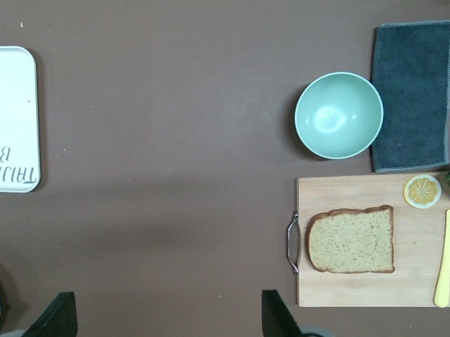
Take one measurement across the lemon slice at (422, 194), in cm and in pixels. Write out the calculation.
Physical size ~ 5.7 cm
Opposite edges: (422, 175), (422, 208)
Apparent size = 208 - 175 = 33 px
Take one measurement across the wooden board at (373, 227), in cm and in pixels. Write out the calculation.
Physical size ~ 23.5 cm
Opposite edges: (373, 174), (373, 305)
Apparent size = 305 - 174 = 131 px
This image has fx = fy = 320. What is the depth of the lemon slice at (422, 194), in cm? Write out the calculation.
Depth = focal length * physical size / apparent size = 320 * 5.7 / 33 = 55.3 cm
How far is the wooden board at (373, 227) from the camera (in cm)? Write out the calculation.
Depth = focal length * physical size / apparent size = 320 * 23.5 / 131 = 57.4 cm
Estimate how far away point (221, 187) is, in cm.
56.6
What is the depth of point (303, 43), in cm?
52.6
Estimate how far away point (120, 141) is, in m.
0.572
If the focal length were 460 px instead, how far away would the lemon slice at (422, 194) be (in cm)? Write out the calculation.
Depth = focal length * physical size / apparent size = 460 * 5.7 / 33 = 79.5 cm
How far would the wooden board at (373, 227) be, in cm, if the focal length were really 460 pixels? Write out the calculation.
Depth = focal length * physical size / apparent size = 460 * 23.5 / 131 = 82.5 cm
